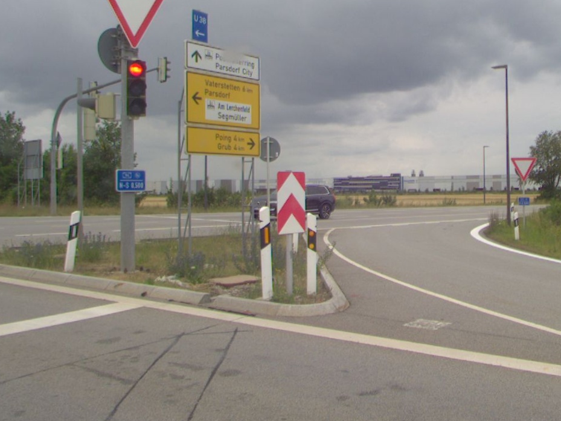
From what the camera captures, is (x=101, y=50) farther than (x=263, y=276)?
Yes

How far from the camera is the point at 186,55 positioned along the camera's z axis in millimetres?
12329

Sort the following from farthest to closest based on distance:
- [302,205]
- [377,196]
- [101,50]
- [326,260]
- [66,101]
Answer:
[377,196] → [66,101] → [101,50] → [326,260] → [302,205]

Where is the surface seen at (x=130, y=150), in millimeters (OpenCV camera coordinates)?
(-10069, -4015, 42620)

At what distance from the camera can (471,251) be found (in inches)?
626

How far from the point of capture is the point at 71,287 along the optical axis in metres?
9.14

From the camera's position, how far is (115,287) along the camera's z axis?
8934 mm

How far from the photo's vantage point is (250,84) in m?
13.9

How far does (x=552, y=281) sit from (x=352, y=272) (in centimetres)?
346

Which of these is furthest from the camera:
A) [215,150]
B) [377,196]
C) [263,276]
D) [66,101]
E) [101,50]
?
[377,196]

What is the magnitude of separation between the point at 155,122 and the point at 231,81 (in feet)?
6.23

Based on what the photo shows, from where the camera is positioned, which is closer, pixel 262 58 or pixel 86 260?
pixel 86 260

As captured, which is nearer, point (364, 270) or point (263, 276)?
point (263, 276)

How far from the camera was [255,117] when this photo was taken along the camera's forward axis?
14.0m

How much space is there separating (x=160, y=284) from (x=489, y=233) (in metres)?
17.0

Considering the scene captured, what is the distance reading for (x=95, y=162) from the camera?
41.5 metres

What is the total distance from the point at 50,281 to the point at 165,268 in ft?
6.08

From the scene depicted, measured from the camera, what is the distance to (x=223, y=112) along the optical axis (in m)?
13.3

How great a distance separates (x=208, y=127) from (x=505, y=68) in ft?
55.7

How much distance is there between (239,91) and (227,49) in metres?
0.94

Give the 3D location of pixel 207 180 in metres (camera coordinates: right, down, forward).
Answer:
(-4.53, -1.89, 39.14)

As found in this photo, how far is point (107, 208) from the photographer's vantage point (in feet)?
115

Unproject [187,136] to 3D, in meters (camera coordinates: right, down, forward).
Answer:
(-1.88, -1.49, 12.75)
